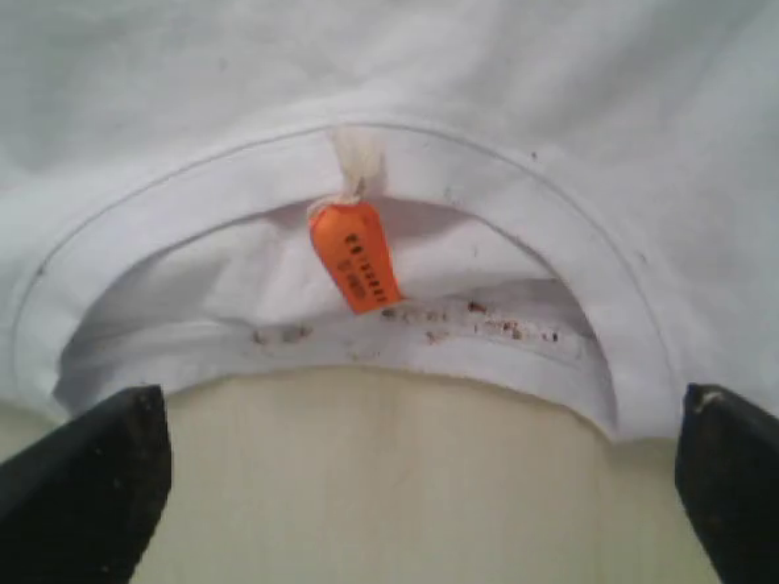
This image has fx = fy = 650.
fingers -> the collar @ <397, 170>: lateral, vertical, depth (cm)? Positive means right and up and forward. -> (-0.8, +2.9, +8.8)
